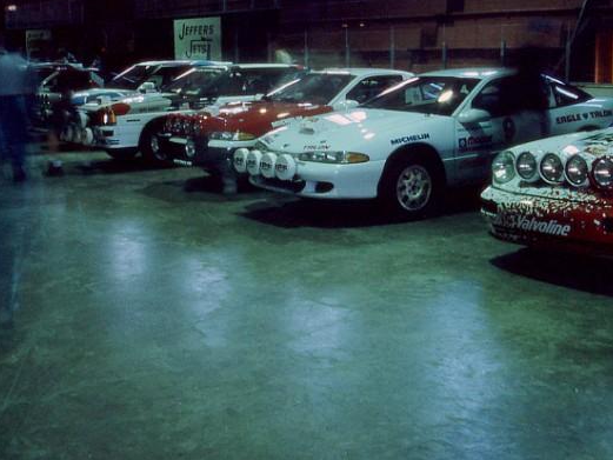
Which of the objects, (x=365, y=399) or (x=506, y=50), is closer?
(x=365, y=399)

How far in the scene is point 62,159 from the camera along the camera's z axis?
14.0 m

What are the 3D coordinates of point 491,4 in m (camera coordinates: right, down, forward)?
(3.75, -4.59, 16.86)

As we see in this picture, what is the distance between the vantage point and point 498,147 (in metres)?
9.17

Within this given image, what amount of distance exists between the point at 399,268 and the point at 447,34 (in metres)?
11.8

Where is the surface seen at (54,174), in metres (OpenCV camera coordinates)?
(-3.67, -0.81, 12.05)

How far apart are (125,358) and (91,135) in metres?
8.19

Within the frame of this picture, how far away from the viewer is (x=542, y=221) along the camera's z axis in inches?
246

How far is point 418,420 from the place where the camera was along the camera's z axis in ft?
13.1

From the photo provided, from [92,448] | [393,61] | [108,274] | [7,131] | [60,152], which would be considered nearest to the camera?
[92,448]

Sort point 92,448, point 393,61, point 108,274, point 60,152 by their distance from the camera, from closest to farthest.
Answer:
point 92,448 < point 108,274 < point 60,152 < point 393,61

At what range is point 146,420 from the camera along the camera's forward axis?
3992mm

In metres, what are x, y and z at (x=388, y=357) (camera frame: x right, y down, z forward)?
(0.47, 0.72, 4.80)

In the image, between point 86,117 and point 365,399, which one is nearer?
point 365,399

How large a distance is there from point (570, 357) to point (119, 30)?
27276mm

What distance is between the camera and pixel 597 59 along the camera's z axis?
16152 millimetres

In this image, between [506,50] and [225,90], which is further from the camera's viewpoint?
[506,50]

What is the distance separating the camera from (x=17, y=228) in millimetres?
8383

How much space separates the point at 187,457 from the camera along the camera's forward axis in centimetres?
363

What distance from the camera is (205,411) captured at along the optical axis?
13.4 ft

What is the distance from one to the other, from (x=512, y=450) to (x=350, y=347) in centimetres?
144

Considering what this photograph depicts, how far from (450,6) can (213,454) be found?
15599mm

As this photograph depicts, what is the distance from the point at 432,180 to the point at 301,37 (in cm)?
1341
